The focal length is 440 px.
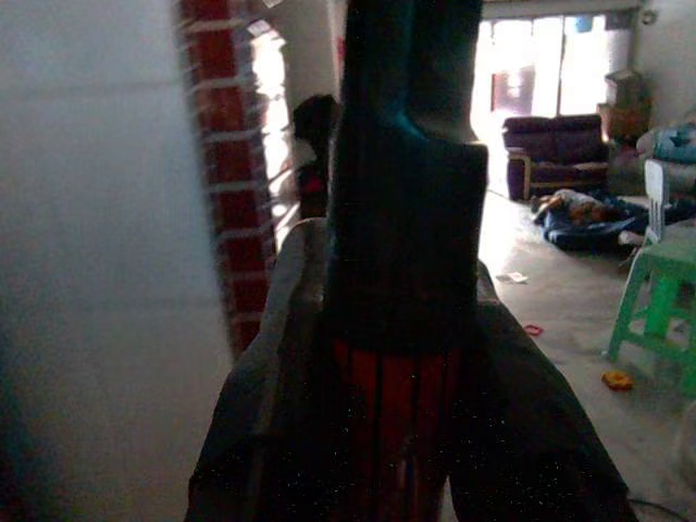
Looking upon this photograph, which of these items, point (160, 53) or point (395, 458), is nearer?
point (395, 458)

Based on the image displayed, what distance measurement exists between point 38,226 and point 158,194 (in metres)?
0.154

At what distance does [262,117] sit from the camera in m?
0.463

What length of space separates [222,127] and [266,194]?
81 mm

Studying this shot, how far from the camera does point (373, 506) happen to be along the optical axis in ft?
0.243

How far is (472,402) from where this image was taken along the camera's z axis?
6.4 centimetres

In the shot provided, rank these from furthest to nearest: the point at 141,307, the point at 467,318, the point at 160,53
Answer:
the point at 141,307
the point at 160,53
the point at 467,318

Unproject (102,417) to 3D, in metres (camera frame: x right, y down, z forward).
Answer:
(-0.330, 0.210, 0.584)

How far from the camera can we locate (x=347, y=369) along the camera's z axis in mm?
65

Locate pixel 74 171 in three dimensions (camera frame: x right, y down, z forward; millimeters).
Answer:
(-301, -94, 479)

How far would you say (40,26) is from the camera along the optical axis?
0.430 metres

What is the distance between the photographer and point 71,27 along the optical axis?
1.406ft

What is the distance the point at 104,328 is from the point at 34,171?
7.72 inches

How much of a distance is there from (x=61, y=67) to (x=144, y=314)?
27.6 cm

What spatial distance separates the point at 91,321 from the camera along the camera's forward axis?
1.771 feet

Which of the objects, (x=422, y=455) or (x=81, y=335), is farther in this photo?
(x=81, y=335)

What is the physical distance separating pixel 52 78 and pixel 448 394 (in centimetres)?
53.6

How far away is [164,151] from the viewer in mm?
463

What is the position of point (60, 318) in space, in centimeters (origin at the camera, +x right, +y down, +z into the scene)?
(-35.8, 7.4, 54.2)

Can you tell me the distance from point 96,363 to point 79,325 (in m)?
0.054

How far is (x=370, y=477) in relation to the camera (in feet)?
0.231

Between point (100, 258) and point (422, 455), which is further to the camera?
point (100, 258)

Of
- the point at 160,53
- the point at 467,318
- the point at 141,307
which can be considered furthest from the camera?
the point at 141,307
